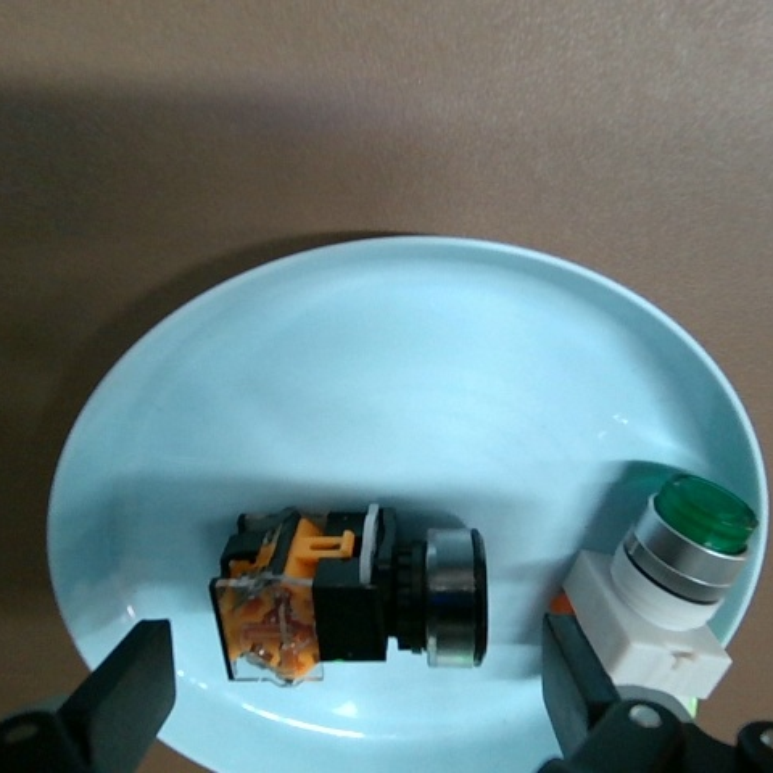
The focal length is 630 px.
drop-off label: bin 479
Which side would I find the light blue plate at column 413, row 372 on relative to my fingers, left or right?
=> right
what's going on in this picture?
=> two push button switches are sitting on a light blue plate on a brown surface, with a gripper's black fingers at the bottom.
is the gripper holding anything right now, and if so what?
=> no, its fingers are open and it isn't holding anything.
How much higher or lower than the tool line is the light blue plate at column 413, row 372, as seen by the wrist camera? Give it in centimetres. Roughly is fine.
=> 7 cm up
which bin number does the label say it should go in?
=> it should go in bin 479.
How far from the tips of my gripper is the orange switch at column 348, row 596? Give it in centimetres. Roughly is fine.
=> 2 cm
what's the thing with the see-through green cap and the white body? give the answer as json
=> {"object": "push button switch"}
